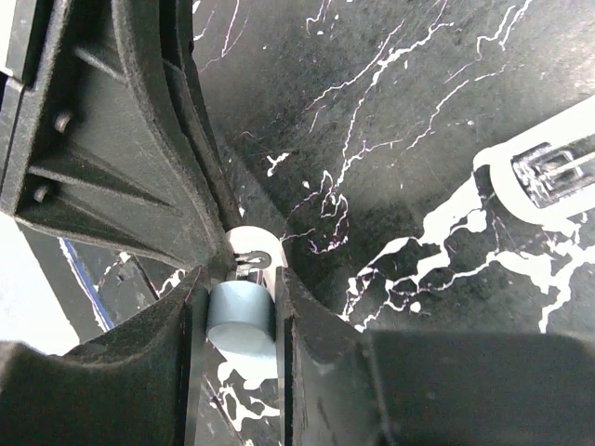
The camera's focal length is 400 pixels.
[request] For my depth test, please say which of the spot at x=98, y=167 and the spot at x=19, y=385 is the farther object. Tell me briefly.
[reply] Farther: the spot at x=98, y=167
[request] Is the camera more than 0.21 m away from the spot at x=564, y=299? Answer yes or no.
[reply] no
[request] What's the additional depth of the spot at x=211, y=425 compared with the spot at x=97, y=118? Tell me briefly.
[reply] By about 0.143 m.
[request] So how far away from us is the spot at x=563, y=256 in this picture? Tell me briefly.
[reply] Somewhere near 0.143 m.
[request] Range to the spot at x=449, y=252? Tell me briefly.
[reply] Close to 0.162 m.
